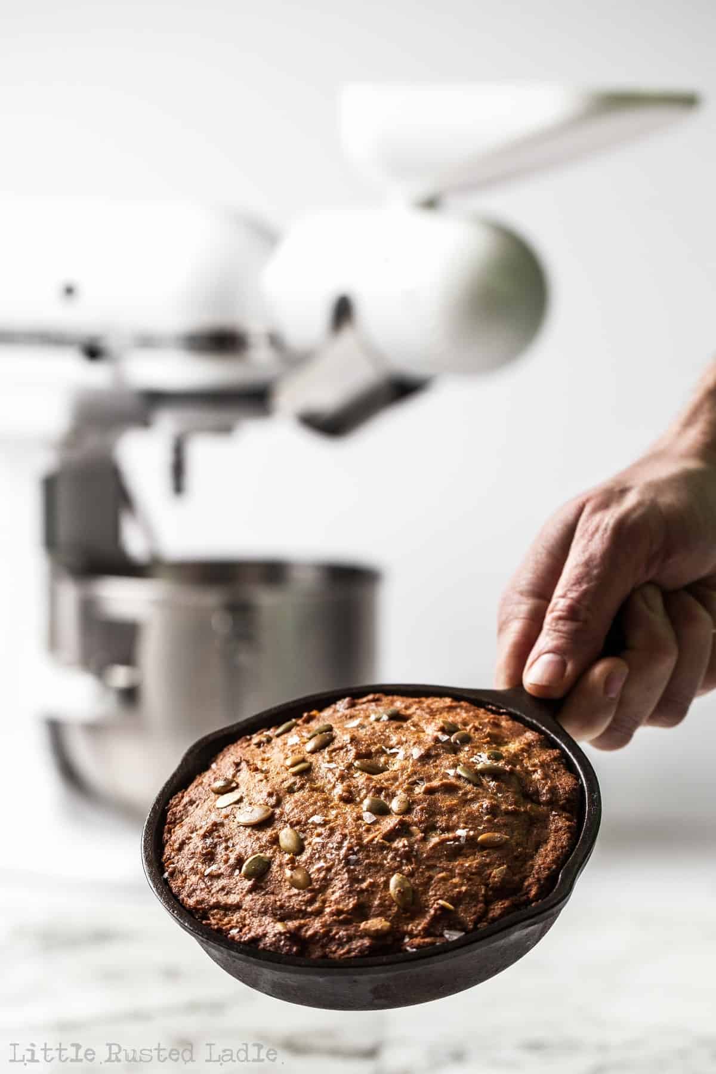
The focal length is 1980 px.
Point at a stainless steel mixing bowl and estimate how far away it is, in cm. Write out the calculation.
Position in the image: (196, 657)
Opposite edges: (48, 715), (376, 586)
Apparent span = √((376 - 48)² + (715 - 586)²) = 352 px
True span ≈ 22.5 cm
Depth = focal length · true span / apparent span = 1980 · 22.5 / 352 = 126.6 cm
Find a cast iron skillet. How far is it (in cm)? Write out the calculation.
Position in the image: (383, 968)
Opposite edges: (174, 916), (593, 845)
Apparent span = √((593 - 174)² + (916 - 845)²) = 425 px
True span ≈ 14.7 cm
Depth = focal length · true span / apparent span = 1980 · 14.7 / 425 = 68.5 cm
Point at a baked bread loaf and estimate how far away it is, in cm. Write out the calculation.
Position in the image: (370, 829)
Opposite edges: (164, 861), (577, 797)
Apparent span = √((577 - 164)² + (861 - 797)²) = 418 px
True span ≈ 15.1 cm
Depth = focal length · true span / apparent span = 1980 · 15.1 / 418 = 71.5 cm
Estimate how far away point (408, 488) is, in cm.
158.6
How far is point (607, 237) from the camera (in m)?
1.50
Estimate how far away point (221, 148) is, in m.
1.57
